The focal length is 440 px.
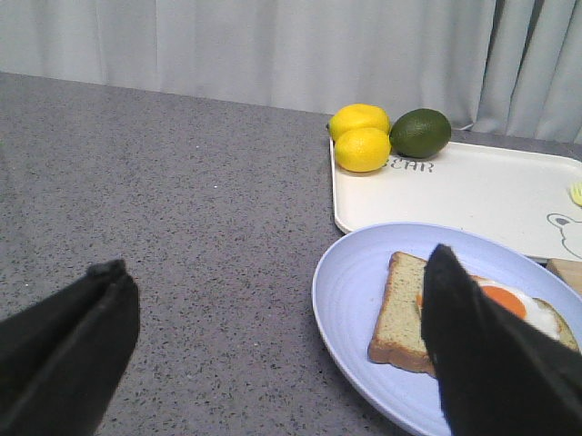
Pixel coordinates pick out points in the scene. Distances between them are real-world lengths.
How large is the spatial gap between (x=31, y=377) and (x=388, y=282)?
13.12 inches

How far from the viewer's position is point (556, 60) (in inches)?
27.08

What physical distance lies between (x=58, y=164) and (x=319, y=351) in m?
0.37

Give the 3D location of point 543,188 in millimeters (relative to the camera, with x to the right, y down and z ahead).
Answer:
(332, -12, 593)

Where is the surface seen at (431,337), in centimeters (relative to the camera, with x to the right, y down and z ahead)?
(3.2, 3.2, 10.1)

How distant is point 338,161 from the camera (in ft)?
1.83

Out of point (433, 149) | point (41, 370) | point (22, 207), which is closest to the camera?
point (41, 370)

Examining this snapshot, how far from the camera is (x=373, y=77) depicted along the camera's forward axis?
715 mm

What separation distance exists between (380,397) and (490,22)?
0.57 meters

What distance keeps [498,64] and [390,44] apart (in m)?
0.17

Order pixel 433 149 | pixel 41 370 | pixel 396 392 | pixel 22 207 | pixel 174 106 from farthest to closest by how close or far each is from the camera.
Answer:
pixel 174 106 > pixel 433 149 > pixel 22 207 > pixel 396 392 > pixel 41 370

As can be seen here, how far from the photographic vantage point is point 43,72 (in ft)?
2.40

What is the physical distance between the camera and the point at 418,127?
590 mm

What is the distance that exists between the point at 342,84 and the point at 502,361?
682mm

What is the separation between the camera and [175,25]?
26.61 inches

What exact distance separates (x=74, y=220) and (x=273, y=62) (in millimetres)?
405

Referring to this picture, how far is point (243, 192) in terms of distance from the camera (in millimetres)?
504

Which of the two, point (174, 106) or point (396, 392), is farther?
point (174, 106)

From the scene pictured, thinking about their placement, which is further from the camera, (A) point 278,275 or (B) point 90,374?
(A) point 278,275

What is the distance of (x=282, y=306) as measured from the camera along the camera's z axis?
0.36 meters

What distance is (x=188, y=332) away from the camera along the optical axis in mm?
328

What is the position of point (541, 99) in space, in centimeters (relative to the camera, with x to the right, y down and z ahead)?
(39.9, -15.7, 71.8)

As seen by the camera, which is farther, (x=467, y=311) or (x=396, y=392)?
(x=396, y=392)
